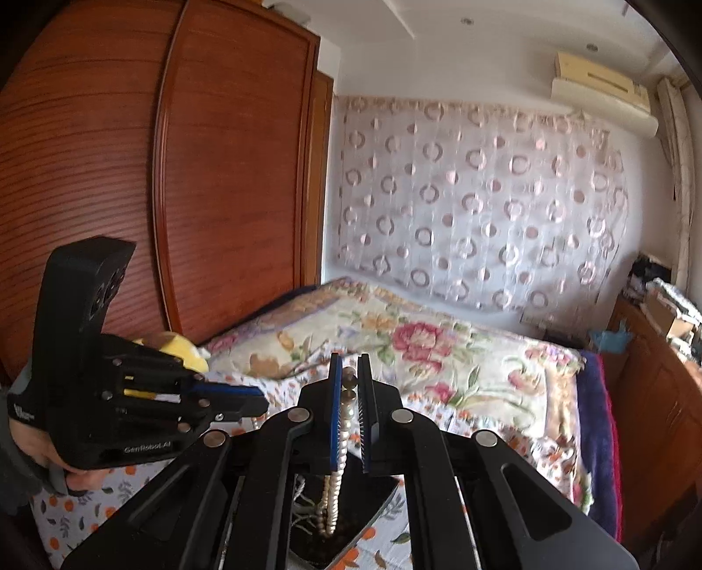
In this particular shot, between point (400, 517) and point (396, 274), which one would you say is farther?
point (396, 274)

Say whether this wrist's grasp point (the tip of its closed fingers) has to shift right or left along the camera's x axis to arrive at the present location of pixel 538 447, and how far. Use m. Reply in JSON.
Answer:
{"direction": "right", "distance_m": 0.497}

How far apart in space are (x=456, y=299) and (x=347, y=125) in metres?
1.649

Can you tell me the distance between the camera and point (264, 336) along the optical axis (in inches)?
35.11

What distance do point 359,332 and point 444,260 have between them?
3.646 feet

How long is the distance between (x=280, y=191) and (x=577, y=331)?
2.123 meters

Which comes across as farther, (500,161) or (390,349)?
(500,161)

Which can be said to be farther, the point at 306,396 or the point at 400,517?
the point at 400,517

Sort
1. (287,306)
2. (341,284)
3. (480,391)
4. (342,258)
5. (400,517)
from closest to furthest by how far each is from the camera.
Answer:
1. (400,517)
2. (480,391)
3. (287,306)
4. (341,284)
5. (342,258)

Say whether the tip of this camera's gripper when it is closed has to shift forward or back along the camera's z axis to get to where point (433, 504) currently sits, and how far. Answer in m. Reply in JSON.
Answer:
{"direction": "back", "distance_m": 0.084}

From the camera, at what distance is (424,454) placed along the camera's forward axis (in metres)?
0.062

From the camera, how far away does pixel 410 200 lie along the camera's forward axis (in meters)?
1.882

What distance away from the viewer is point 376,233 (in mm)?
2107

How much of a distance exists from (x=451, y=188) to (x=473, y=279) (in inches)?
26.45

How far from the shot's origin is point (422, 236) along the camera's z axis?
1.926 m

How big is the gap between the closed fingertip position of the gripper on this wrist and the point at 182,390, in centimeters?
11.5

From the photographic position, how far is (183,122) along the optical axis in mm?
614

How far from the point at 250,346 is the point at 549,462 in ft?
3.176

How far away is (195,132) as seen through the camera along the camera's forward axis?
66.7 centimetres

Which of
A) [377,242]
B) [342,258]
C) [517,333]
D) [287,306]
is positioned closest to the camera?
[287,306]

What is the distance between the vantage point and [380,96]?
1.694 m

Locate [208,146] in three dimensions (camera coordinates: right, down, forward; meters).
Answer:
(-0.489, -0.516, 0.733)

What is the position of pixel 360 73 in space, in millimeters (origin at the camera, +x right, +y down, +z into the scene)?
(88, -1864, 1688)

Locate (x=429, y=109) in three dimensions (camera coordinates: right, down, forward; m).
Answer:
(0.577, -1.352, 1.562)

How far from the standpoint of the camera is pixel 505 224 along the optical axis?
158.2 centimetres

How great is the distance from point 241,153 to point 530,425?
4.487ft

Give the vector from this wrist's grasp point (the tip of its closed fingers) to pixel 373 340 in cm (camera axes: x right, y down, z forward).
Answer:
(9.0, 14.1, 92.1)
